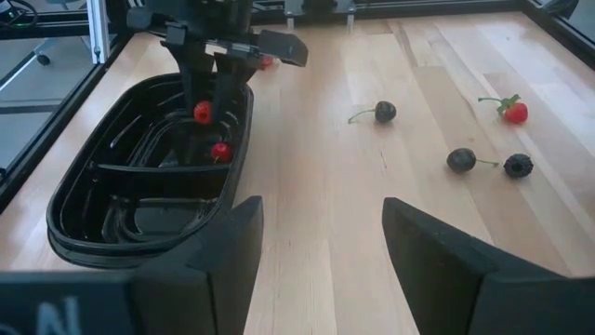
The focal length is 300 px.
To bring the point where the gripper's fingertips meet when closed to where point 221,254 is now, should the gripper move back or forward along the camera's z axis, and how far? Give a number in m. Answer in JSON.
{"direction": "back", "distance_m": 0.042}

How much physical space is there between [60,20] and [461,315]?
2.522 ft

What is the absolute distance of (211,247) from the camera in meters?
0.069

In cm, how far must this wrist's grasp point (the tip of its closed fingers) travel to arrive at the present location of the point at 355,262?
16.3

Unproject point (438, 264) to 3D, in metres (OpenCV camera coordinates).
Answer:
(0.033, 0.023, 0.070)

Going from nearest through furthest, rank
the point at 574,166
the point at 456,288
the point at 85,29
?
1. the point at 456,288
2. the point at 574,166
3. the point at 85,29

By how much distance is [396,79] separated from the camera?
1.407ft

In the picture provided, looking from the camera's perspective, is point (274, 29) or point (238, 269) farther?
point (274, 29)

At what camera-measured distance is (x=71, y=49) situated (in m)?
2.017

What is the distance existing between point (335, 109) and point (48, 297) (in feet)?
1.231

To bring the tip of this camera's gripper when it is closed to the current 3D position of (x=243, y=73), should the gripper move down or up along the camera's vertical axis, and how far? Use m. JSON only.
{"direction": "up", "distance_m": 0.109}

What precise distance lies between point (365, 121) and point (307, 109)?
7.7 centimetres

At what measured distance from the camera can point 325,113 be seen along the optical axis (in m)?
0.386

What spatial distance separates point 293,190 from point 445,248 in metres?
0.244

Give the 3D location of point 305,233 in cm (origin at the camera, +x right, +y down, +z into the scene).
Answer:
(0.7, 5.9, 27.6)

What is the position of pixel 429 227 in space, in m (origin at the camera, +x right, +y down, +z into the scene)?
(0.035, 0.016, 0.079)

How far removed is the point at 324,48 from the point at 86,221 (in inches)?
16.13

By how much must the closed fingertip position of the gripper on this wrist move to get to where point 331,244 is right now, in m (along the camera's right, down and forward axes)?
(0.019, 0.049, 0.158)

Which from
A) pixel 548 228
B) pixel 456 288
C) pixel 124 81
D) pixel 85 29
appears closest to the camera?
pixel 456 288

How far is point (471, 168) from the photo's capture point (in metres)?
0.315

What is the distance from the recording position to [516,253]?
253mm

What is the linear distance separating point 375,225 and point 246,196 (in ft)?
0.422

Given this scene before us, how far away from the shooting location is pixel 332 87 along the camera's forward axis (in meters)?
0.422

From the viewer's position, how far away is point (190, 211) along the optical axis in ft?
0.949

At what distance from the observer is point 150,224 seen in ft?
0.924

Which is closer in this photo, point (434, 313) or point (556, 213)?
point (434, 313)
